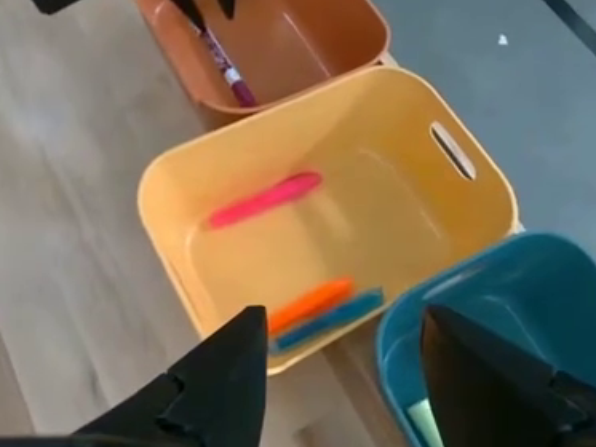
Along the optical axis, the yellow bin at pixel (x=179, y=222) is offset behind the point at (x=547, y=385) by 11 inches.
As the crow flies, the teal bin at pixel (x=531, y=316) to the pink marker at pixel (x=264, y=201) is 8 inches.
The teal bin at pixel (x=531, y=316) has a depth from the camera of 14 inches.
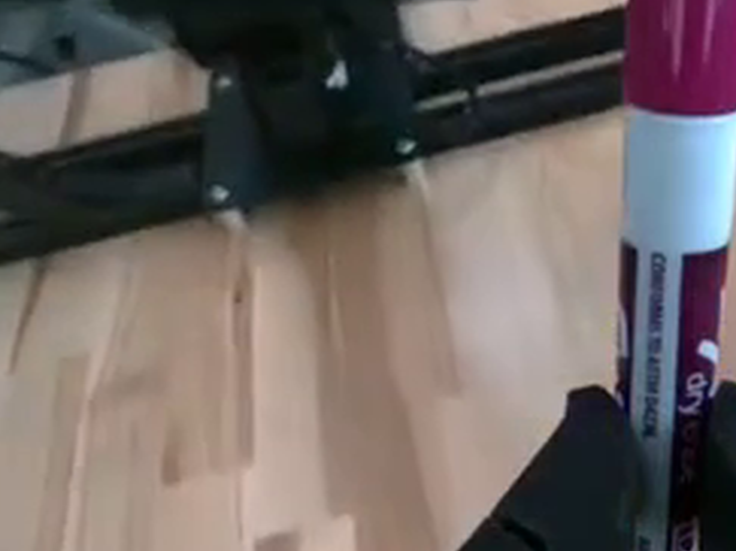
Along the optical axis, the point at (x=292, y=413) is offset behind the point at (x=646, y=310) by 15 inches.
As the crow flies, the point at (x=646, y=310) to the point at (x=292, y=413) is 16 inches.
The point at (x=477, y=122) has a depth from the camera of 23 inches.
